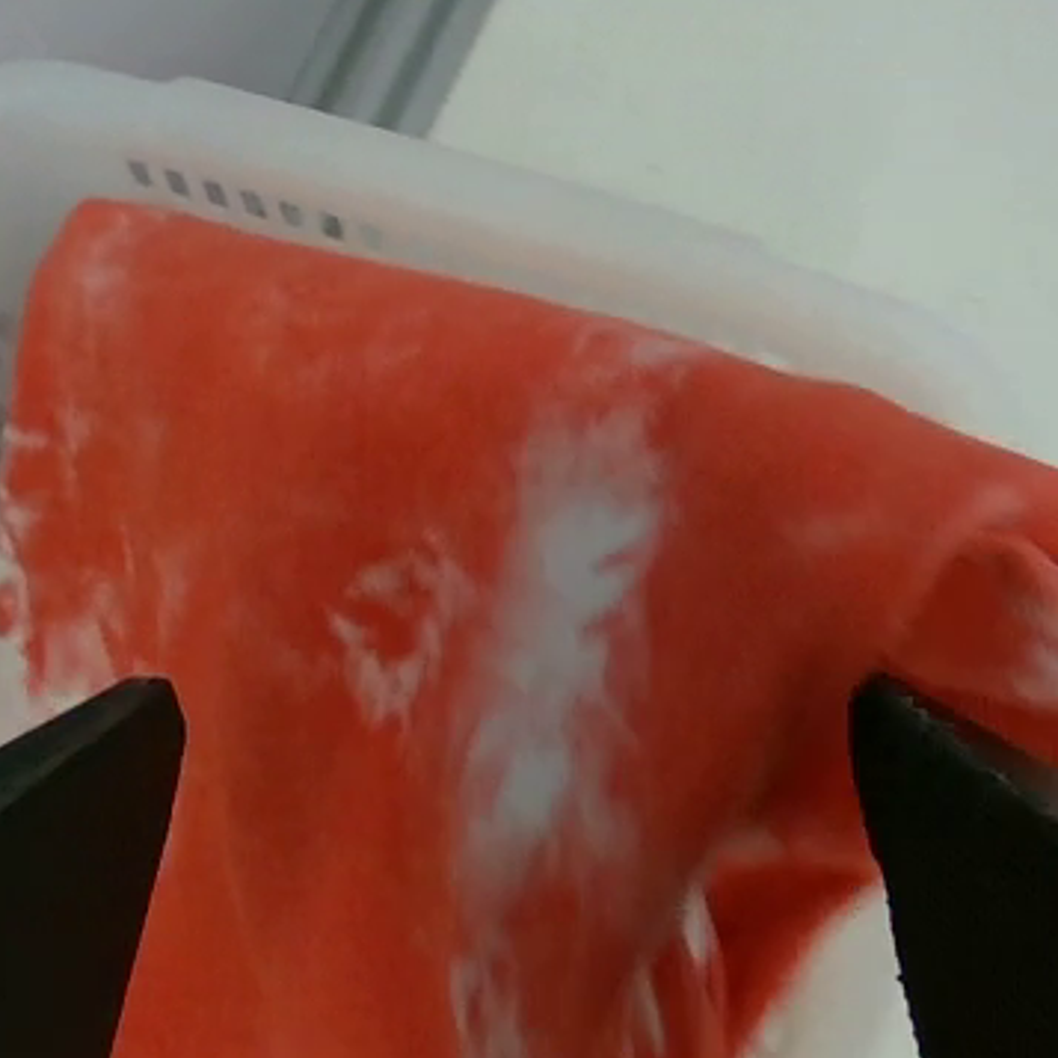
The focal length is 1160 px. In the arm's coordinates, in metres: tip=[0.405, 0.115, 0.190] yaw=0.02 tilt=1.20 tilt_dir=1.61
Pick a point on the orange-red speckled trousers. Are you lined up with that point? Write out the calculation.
Orange-red speckled trousers: pixel (508, 644)
Where the gripper would land, going straight down: (513, 732)
Error right in the picture ~ -0.001 m
Error up in the picture ~ 0.013 m
Picture right, in the arm's axes = (cos(yaw), sin(yaw)) = (cos(0.02), sin(0.02)) = (1.000, 0.020)
Picture up, in the arm's axes = (-sin(yaw), cos(yaw)) = (-0.020, 1.000)
Move = error right * picture right + error up * picture up = -0.001 * (1.000, 0.020) + 0.013 * (-0.020, 1.000) = (-0.001, 0.013) m
New position = tip + move = (0.405, 0.115) + (-0.001, 0.013) = (0.404, 0.128) m
Distance to move = sqrt((-0.001)**2 + 0.013**2) = 0.013 m
Lined up (within 0.02 m)? 0.013 < 0.02, so yes
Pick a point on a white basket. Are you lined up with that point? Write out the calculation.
White basket: pixel (214, 125)
Where the gripper would land, going straight down: (513, 732)
Error right in the picture ~ -0.070 m
Error up in the picture ~ 0.146 m
Picture right, in the arm's axes = (cos(yaw), sin(yaw)) = (cos(0.02), sin(0.02)) = (1.000, 0.020)
Picture up, in the arm's axes = (-sin(yaw), cos(yaw)) = (-0.020, 1.000)
Move = error right * picture right + error up * picture up = -0.070 * (1.000, 0.020) + 0.146 * (-0.020, 1.000) = (-0.073, 0.145) m
New position = tip + move = (0.405, 0.115) + (-0.073, 0.145) = (0.332, 0.260) m
Distance to move = sqrt((-0.073)**2 + 0.145**2) = 0.162 m
Lined up (within 0.02 m)? 0.162 >= 0.02, so no
